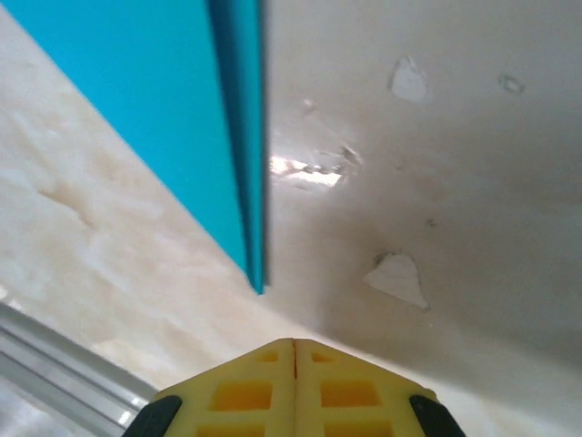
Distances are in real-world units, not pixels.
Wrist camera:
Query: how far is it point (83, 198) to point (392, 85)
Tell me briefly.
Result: Around 103 millimetres, point to point.
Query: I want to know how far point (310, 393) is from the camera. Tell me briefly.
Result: Depth: 65 millimetres.
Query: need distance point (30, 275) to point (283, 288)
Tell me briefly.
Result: ~129 millimetres
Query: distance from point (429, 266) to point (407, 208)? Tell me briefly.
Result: Roughly 14 millimetres in a straight line.
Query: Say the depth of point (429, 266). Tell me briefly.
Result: 78 millimetres, roughly.
